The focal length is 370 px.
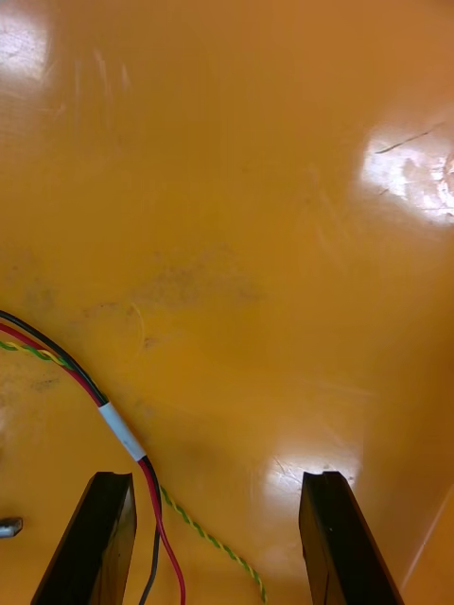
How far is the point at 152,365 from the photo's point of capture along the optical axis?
12.7 centimetres

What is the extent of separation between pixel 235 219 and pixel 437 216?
0.219 feet

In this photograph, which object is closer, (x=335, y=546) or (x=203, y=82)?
(x=335, y=546)

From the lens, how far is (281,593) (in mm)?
159

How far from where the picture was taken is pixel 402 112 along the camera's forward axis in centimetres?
11.3

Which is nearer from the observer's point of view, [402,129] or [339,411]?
[402,129]

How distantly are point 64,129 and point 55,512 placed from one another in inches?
5.30

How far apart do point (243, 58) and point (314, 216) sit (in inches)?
1.97

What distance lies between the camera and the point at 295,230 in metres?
0.119

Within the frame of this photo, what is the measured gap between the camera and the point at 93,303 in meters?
0.120

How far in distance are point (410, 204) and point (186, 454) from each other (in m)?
0.116

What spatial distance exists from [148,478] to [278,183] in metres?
0.112

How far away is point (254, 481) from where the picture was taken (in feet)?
0.469

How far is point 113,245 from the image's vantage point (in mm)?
116

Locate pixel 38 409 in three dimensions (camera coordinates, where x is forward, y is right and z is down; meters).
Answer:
(0.128, -0.063, 0.037)

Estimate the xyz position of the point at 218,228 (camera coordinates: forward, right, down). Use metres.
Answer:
(0.117, 0.000, -0.023)

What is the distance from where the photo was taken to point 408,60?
0.357ft

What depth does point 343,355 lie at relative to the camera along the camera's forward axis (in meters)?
0.132

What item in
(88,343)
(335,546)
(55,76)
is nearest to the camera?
(335,546)

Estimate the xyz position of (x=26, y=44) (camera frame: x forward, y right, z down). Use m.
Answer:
(0.101, -0.052, -0.070)

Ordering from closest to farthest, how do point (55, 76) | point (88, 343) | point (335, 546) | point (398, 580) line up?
1. point (335, 546)
2. point (55, 76)
3. point (88, 343)
4. point (398, 580)

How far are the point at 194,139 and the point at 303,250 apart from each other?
0.048m

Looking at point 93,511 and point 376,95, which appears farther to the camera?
point 376,95
